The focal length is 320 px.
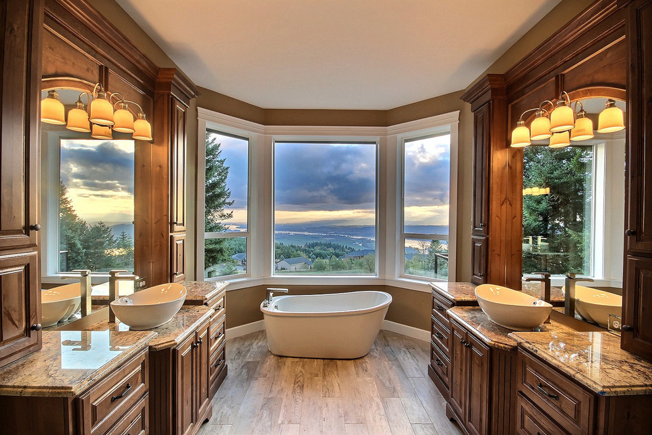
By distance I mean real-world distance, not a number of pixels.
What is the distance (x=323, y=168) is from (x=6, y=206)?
10.9 ft

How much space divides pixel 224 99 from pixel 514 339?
11.9 ft

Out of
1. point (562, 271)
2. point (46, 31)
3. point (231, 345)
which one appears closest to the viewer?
point (46, 31)

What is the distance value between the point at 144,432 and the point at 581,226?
8.72ft

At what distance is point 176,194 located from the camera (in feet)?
9.04

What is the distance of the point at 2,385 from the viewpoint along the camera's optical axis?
111 centimetres

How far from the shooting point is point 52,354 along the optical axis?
1351 millimetres

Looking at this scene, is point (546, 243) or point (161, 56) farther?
point (161, 56)

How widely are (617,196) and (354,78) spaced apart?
237 centimetres

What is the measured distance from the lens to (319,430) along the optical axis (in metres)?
2.20

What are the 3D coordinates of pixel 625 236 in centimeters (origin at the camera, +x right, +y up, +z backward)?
(137, -9, -145)

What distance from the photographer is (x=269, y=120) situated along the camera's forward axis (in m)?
4.19

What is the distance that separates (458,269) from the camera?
11.7ft

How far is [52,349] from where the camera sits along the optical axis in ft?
4.58

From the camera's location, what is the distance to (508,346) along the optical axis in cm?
170

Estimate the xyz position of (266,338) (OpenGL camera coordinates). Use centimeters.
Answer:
(-71, -144, -379)

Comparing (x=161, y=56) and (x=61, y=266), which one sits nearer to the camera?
(x=61, y=266)

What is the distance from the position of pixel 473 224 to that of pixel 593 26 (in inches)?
64.3

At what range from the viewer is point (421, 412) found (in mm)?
2409

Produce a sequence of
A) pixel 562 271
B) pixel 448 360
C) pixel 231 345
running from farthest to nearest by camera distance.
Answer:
pixel 231 345 → pixel 448 360 → pixel 562 271

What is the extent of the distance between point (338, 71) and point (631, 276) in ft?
8.65

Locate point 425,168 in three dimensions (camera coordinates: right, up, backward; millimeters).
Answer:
(1234, 611, -3943)

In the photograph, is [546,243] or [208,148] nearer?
[546,243]
